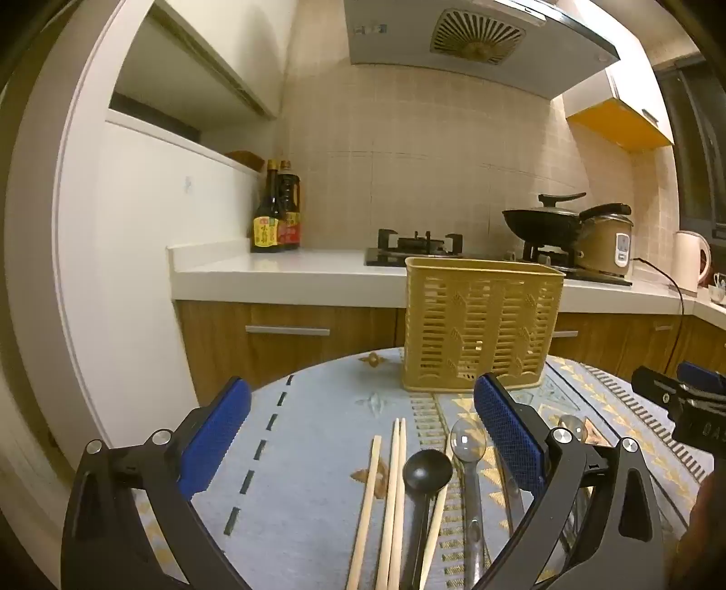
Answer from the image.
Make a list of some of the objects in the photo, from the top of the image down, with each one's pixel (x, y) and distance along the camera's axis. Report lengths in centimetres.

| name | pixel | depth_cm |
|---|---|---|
| dark sauce bottle | [289, 183] | 79.9 |
| black wok | [548, 225] | 61.4 |
| dark sauce bottle | [269, 232] | 71.2 |
| black gas stove | [392, 249] | 68.6 |
| black gas stove | [563, 261] | 64.4 |
| yellow plastic basket | [466, 319] | 27.6 |
| metal spoon | [468, 441] | 22.1 |
| black spoon | [427, 471] | 17.8 |

